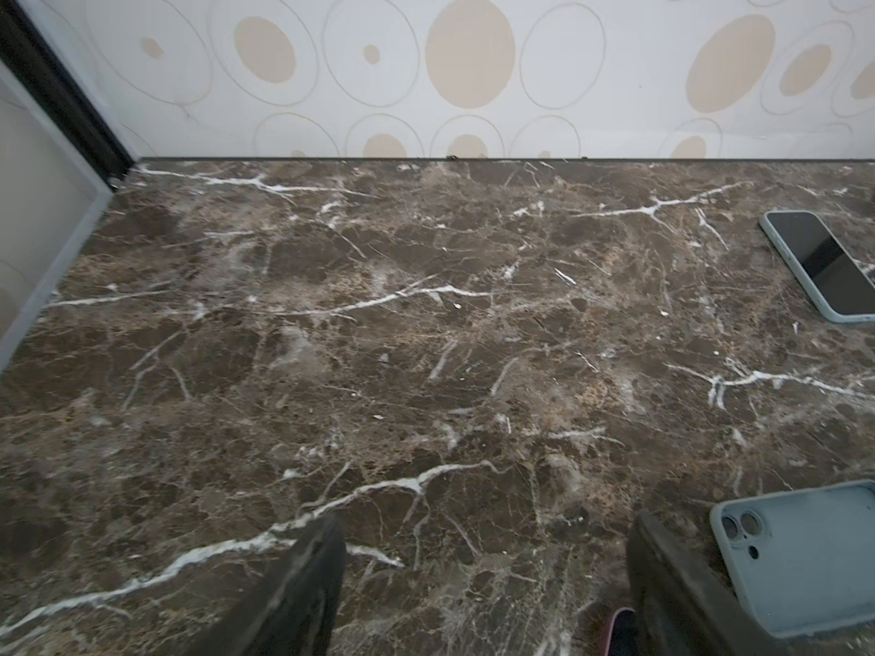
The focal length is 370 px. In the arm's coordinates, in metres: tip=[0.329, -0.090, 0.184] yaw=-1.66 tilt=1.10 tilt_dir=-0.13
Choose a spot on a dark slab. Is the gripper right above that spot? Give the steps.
Dark slab: at (483, 356)
Going straight down, the gripper lands at: (459, 587)
Error right in the image ≈ 0.017 m
Error up in the image ≈ 0.159 m
Image right, in the arm's axes = (cos(yaw), sin(yaw)) = (cos(-1.66), sin(-1.66)) = (-0.089, -0.996)
Image up, in the arm's axes = (-sin(yaw), cos(yaw)) = (0.996, -0.089)
Move = error right · image right + error up · image up = 0.017 · (-0.089, -0.996) + 0.159 · (0.996, -0.089) = (0.157, -0.031) m
Goal = tip + move = (0.329, -0.090) + (0.157, -0.031) = (0.486, -0.121) m
Distance to move = √(0.157² + (-0.031)²) = 0.160 m
Lined up (within 0.02 m)? 0.160 ≥ 0.02, so no
